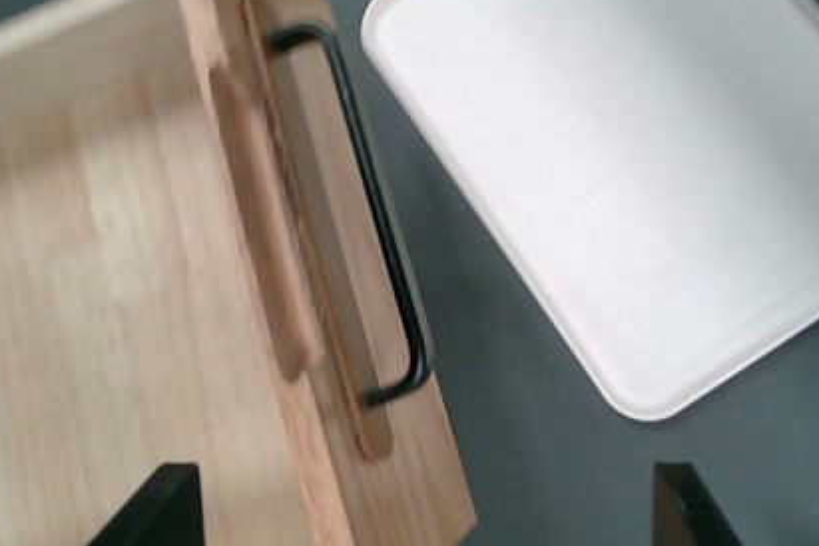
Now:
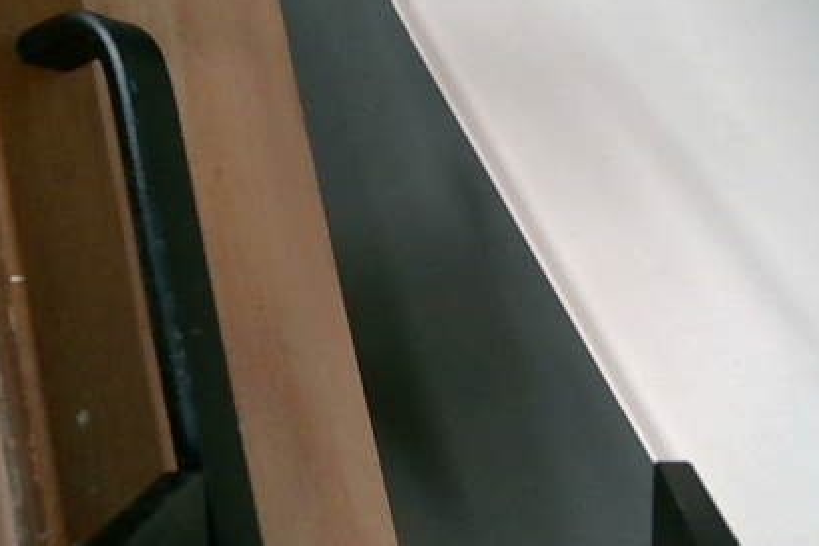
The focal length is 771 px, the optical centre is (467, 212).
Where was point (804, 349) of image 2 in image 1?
[654, 255]
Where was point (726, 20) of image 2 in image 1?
[593, 55]
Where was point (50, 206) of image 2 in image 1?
[292, 116]
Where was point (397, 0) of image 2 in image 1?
[371, 48]
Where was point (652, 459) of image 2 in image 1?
[565, 341]
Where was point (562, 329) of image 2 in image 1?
[500, 263]
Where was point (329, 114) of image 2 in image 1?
hidden
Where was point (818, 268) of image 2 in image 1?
[659, 204]
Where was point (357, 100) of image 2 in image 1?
hidden
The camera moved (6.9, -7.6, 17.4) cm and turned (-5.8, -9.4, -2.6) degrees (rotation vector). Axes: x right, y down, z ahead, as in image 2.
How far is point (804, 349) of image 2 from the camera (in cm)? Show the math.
In image 1: (654, 255)
Lens distortion: small
Without the rotation = (654, 255) rotated by (5.8, 9.4, 2.6) degrees = (794, 189)
Disparity in y = 189 - 349 = -160 px
Pixels from centre = 189 - 212 = -23 px
Depth = (focal length · move down - pixels from centre · move ahead) / disparity = (771 · (-7.6) - (-23) · 17.4) / (-160) = (-5859.6 - (-400.2)) / (-160) = -5459.4 / (-160) = 34.1 cm
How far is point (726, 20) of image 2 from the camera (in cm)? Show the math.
In image 1: (593, 55)
Lens distortion: small
Without the rotation = (593, 55) rotated by (5.8, 9.4, 2.6) degrees = (743, -28)
Disparity in y = -28 - 20 = -48 px
Pixels from centre = -28 - 212 = -240 px
Depth = (focal length · move down - pixels from centre · move ahead) / disparity = (771 · (-7.6) - (-240) · 17.4) / (-48) = (-5859.6 - (-4176)) / (-48) = -1683.6 / (-48) = 35.1 cm
